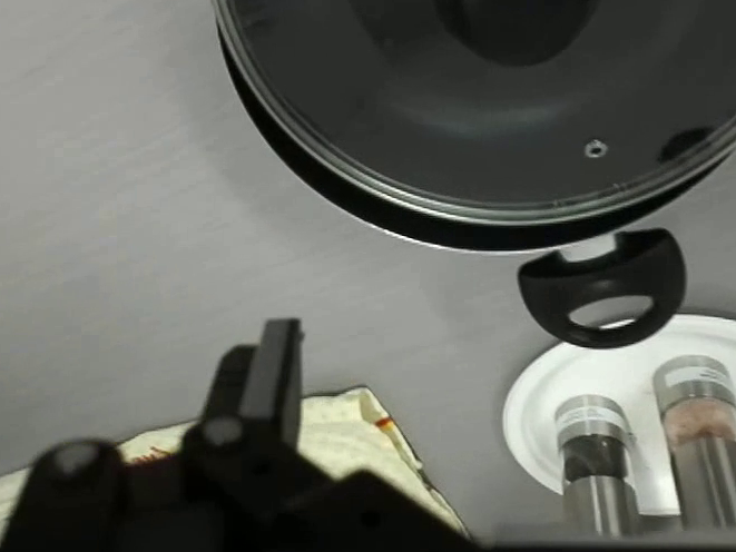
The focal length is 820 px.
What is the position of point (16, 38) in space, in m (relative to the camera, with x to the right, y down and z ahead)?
(-0.214, -0.145, 0.494)

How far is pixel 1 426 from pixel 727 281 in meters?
0.650

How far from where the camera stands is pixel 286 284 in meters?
0.609

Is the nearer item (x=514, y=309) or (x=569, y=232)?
(x=569, y=232)

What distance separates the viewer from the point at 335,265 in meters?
0.590

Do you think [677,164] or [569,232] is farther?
[569,232]

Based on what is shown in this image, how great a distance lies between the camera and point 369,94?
0.365 meters

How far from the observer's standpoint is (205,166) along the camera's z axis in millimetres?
545

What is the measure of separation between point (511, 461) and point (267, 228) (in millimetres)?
315

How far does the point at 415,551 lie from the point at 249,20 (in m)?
0.303

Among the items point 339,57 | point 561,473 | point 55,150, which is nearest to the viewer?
point 339,57

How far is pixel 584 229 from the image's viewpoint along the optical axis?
0.440 m

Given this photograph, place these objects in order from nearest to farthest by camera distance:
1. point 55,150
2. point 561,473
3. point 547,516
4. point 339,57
point 339,57 < point 55,150 < point 561,473 < point 547,516

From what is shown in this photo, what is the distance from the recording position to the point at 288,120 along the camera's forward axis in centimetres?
38.4

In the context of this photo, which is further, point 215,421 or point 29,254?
point 29,254

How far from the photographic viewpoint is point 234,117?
515mm

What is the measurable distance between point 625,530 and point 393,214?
0.313 metres

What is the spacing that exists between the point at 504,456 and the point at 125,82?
1.451ft

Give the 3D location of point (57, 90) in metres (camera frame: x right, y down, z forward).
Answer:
(-0.197, -0.118, 0.517)

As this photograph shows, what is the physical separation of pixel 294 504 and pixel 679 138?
30.7cm

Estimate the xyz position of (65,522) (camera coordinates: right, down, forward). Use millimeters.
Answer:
(-36, 29, 97)

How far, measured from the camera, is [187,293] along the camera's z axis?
2.057 feet

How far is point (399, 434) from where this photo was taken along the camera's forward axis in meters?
0.719
